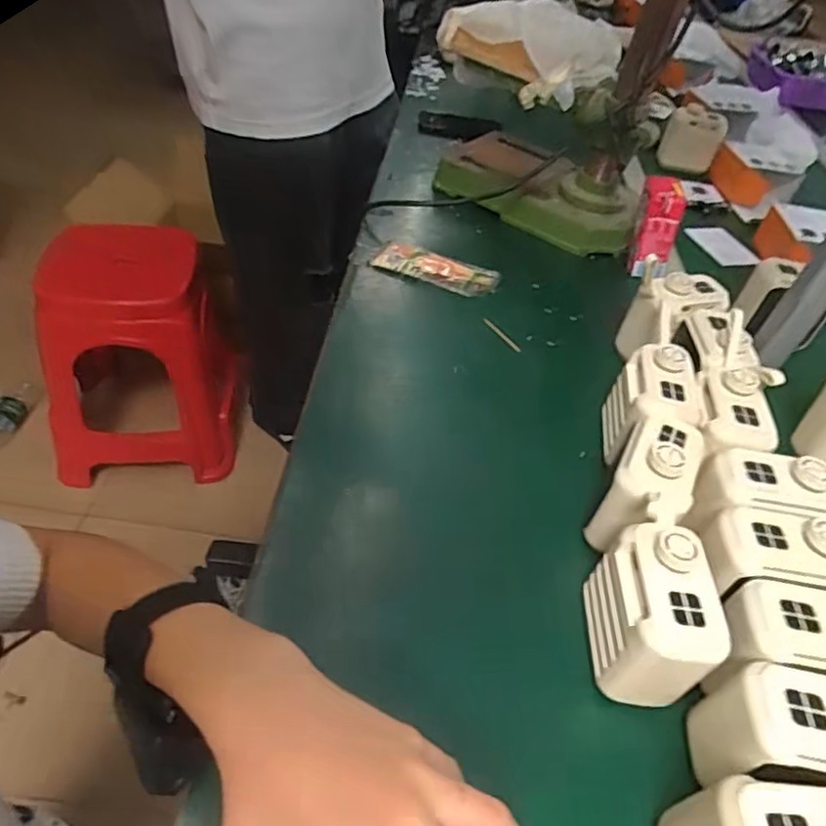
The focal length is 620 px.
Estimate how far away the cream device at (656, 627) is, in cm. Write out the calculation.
Edge pixels: (656, 523), (656, 708)
Physical span: about 11.7 cm
Span in pixels = 708 - 523 = 185 px
Depth = focal length * physical span / span in pixels = 620 * 11.7 / 185 = 39.2 cm
